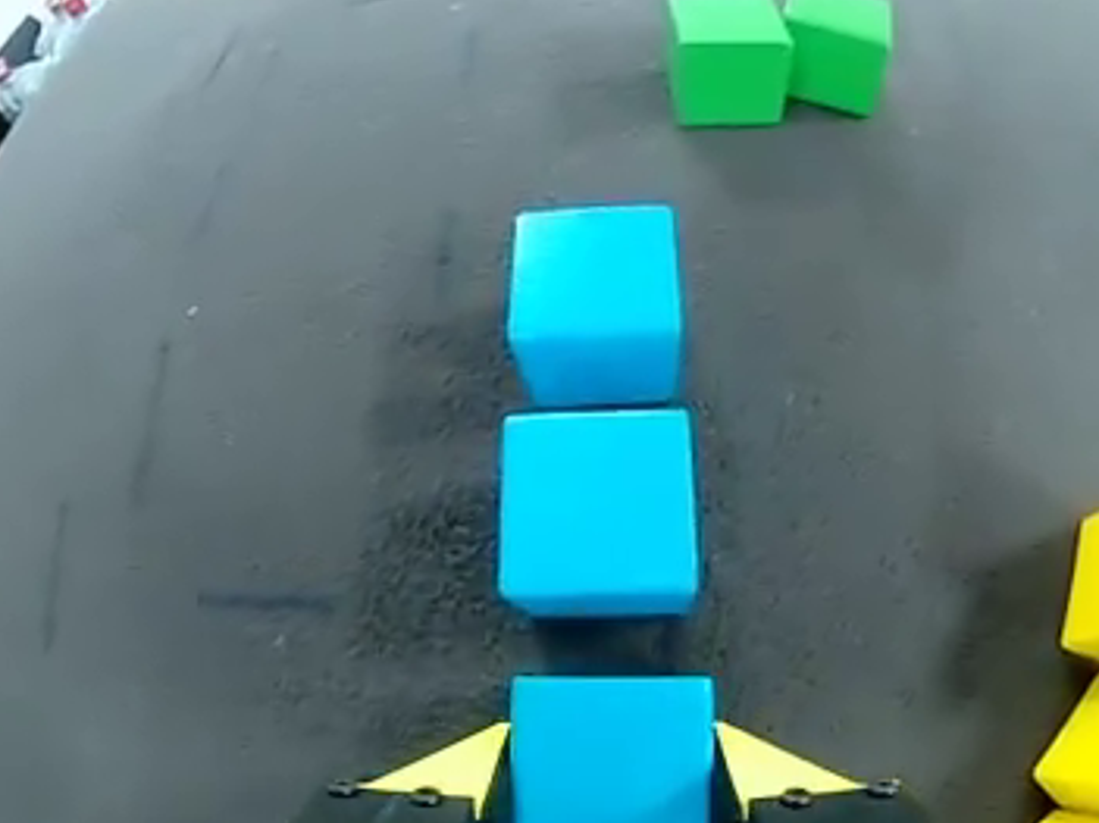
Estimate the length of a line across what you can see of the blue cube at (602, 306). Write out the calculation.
Real size ≈ 3.0 cm
Edge pixels: (511, 306), (681, 306)
Size in the image = 681 − 511 = 170 px
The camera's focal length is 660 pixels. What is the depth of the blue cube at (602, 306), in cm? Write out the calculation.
Depth = focal length × real size ÷ size in the image = 660 × 3.0 ÷ 170 = 11.6 cm
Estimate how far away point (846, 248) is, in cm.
15.2
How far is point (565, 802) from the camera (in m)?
0.091
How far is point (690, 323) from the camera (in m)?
0.147
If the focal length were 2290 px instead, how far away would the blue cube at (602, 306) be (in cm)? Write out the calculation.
Depth = focal length × real size ÷ size in the image = 2290 × 3.0 ÷ 170 = 40.4 cm
